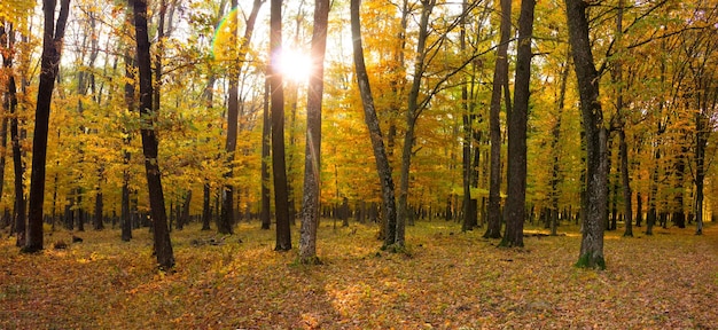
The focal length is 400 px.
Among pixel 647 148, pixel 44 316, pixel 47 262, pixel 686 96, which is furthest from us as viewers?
pixel 647 148

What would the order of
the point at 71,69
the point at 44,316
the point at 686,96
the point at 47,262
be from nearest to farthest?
1. the point at 44,316
2. the point at 47,262
3. the point at 686,96
4. the point at 71,69

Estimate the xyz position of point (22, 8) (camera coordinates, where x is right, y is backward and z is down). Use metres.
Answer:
(-7.15, -8.55, -3.33)

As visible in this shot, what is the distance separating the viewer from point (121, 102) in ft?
43.2

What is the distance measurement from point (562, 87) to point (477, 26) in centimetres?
587

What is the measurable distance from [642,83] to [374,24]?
10.0m

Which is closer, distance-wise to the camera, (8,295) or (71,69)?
(8,295)

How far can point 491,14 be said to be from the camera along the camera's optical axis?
19.6m

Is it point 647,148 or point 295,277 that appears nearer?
point 295,277

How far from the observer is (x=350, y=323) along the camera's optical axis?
6.69 meters

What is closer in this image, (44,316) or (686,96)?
(44,316)

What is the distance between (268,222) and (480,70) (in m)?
15.4

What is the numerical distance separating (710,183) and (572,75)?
2581 centimetres

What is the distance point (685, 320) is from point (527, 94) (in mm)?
9298

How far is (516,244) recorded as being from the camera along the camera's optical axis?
45.1ft

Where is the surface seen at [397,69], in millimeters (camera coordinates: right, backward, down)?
(1425, -14922, -3552)

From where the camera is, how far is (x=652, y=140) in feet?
89.3

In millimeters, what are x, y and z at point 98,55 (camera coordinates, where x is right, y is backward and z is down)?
(-18694, -28828, -7847)

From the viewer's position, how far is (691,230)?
26859mm

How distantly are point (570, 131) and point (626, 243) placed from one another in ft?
29.0

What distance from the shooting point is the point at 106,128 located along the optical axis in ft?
48.8

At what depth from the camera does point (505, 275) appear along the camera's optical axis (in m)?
9.06

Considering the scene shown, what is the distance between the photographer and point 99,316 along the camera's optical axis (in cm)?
767
